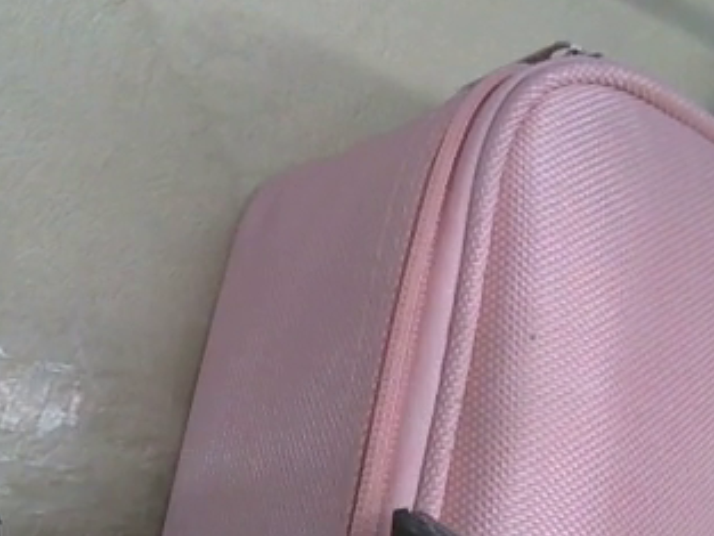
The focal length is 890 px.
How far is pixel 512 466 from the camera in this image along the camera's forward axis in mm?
164

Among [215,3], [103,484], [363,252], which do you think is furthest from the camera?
[215,3]

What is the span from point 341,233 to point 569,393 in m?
0.06

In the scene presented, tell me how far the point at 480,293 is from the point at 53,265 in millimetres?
109

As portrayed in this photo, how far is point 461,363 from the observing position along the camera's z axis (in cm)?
16.4

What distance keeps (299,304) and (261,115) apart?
3.24 inches

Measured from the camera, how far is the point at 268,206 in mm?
235

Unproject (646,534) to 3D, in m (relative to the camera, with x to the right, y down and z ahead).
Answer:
(0.058, 0.054, 0.181)

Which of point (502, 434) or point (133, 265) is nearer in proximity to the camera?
point (502, 434)

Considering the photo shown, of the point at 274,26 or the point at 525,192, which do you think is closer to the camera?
the point at 525,192

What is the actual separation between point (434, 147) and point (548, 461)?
2.54 inches

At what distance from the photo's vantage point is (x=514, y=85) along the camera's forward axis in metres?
0.19

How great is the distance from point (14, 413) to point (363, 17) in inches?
6.47

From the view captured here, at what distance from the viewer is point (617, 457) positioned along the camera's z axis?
179mm

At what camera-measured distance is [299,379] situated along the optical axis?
0.612 ft

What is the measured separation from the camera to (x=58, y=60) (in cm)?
22.7

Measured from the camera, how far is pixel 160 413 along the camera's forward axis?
0.23m

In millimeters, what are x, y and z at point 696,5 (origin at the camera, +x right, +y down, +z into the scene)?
(136, -105, 397)

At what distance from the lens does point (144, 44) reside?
0.24 meters

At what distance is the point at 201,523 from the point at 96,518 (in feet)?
0.10

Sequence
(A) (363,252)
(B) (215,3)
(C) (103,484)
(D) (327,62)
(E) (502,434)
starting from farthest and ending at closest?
(D) (327,62) > (B) (215,3) > (C) (103,484) > (A) (363,252) > (E) (502,434)

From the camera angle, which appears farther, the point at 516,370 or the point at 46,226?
the point at 46,226

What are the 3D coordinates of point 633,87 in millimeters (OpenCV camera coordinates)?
(57, -37, 201)
